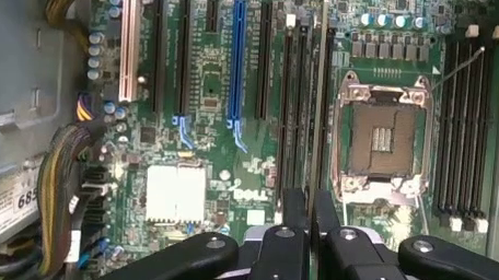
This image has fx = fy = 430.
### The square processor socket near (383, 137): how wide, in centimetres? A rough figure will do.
5 centimetres.

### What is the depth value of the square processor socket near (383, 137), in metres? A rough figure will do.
0.33 metres.

